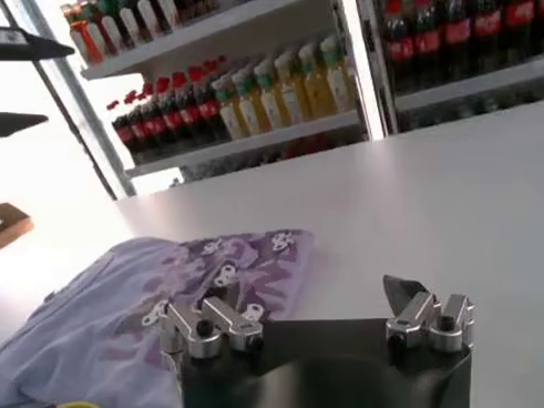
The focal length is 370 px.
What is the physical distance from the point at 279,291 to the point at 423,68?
0.88 metres

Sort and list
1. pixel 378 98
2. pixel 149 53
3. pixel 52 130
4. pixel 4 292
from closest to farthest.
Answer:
pixel 4 292
pixel 378 98
pixel 149 53
pixel 52 130

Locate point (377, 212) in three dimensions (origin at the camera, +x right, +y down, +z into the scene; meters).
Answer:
(0.112, 0.009, 0.381)

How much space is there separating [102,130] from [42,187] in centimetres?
82.5

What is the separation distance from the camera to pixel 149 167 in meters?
1.37

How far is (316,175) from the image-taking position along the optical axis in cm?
52.7

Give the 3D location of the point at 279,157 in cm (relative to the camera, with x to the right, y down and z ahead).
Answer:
(3.2, -17.2, 138.5)

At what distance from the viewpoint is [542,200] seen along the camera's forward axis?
30.0cm

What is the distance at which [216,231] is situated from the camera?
48.0cm

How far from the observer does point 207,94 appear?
1.19 m

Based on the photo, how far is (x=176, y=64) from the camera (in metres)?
1.53

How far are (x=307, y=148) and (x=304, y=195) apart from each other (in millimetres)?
813

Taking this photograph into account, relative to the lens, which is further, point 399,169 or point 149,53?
point 149,53

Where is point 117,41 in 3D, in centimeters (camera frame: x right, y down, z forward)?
(-49.1, -52.1, 122.8)

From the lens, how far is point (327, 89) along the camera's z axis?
1062mm

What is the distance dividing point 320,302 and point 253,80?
0.97 meters

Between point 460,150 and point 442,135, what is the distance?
2.45 inches

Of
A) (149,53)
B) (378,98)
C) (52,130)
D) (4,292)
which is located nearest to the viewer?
(4,292)

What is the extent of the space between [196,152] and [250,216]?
832mm

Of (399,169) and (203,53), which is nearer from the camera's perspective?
(399,169)

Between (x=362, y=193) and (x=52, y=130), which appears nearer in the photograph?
(x=362, y=193)

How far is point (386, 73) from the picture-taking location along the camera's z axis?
942 mm

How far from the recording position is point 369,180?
45.1 cm
